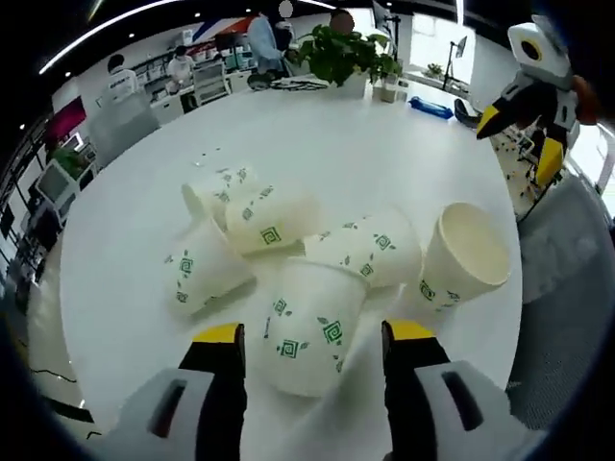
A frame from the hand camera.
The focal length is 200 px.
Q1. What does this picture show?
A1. It shows a wide-angle view of a gripper facing a group of patterned paper cups on a white table in a busy indoor workspace.

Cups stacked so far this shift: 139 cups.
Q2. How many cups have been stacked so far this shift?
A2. 139 cups

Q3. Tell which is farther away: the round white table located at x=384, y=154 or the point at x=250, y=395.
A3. round white table located at x=384, y=154

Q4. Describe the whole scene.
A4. Several white paper cups with green patterns lie or stand in a cluster on a white table, with black and yellow gripper fingers at the bottom of the view. Another similar gripper is visible at the upper right. Behind the table are leafy plants and people in a bright, office-like room.

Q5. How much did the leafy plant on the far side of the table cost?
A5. Can't tell from the photo.

